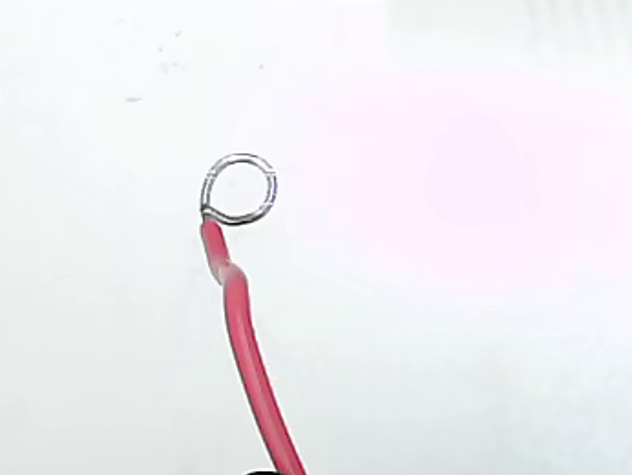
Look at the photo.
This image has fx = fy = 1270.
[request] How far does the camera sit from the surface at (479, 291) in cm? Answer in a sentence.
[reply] Its depth is about 24.9 centimeters.
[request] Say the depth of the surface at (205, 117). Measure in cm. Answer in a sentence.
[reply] Its depth is about 27.0 centimeters.
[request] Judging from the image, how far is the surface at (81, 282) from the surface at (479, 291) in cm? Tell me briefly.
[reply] About 8.1 centimeters.
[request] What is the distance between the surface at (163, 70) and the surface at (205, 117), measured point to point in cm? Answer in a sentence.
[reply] It's about 1.6 centimeters.
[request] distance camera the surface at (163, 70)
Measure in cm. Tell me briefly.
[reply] Estimated at 27.7 centimeters.
